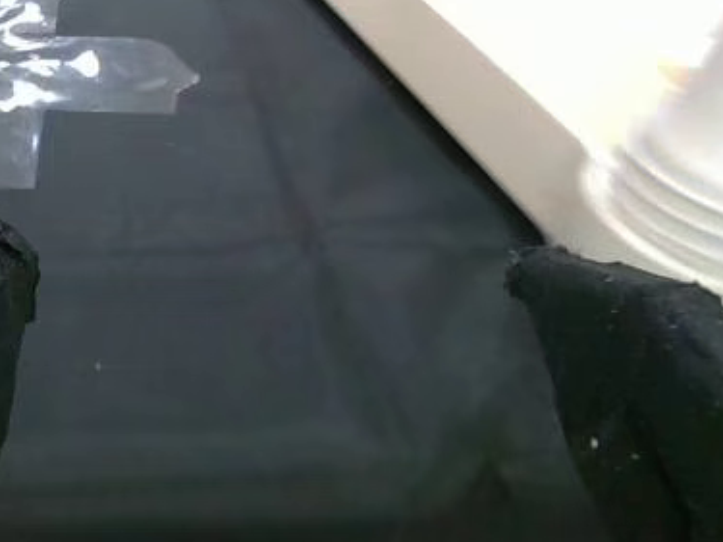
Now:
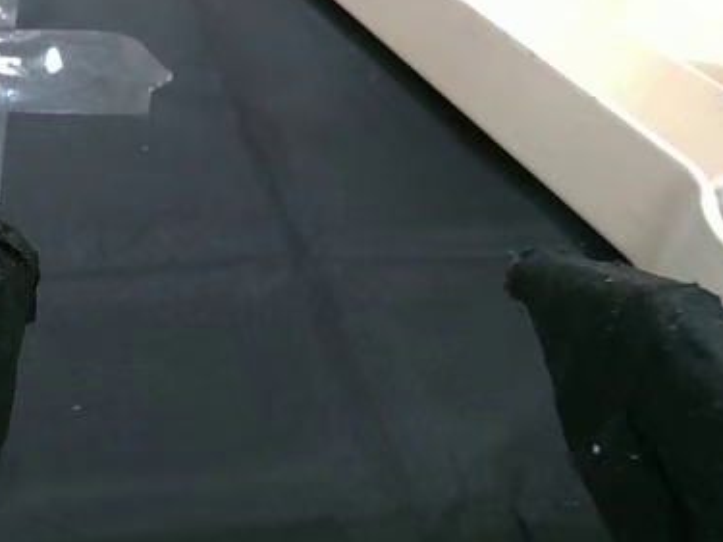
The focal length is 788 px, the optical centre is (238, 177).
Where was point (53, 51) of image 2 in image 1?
[89, 55]
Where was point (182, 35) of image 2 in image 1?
[209, 42]
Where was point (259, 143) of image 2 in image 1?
[276, 141]
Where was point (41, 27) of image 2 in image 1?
[79, 34]
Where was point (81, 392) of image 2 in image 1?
[104, 355]
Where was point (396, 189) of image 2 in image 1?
[403, 185]
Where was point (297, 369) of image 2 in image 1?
[301, 341]
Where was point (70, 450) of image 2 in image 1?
[91, 404]
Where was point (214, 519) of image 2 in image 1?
[218, 468]
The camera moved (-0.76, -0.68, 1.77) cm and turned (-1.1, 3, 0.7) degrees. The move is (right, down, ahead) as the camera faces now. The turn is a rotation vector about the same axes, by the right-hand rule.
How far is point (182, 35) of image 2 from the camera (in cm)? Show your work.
Same point in image 1: (209, 42)
Lens distortion: small
Corrected for the turn = (209, 42) rotated by (1.1, -3, -0.7) degrees = (166, 27)
Parallax in x = 166 - 182 = -16 px
Pixels from centre = 166 - 238 = -72 px
Depth = (focal length × move right - pixels from centre × move ahead) / parallax = (788 × (-0.76) - (-72) × 1.77) / (-16) = (-598.88 - (-127.44)) / (-16) = -471.44 / (-16) = 29.5 cm
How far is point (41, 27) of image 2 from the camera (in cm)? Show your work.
Same point in image 1: (79, 34)
Lens distortion: small
Corrected for the turn = (79, 34) rotated by (1.1, -3, -0.7) degrees = (33, 19)
Parallax in x = 33 - 41 = -8 px, too small to triangulate
Estimated depth ≈ 29.1 cm
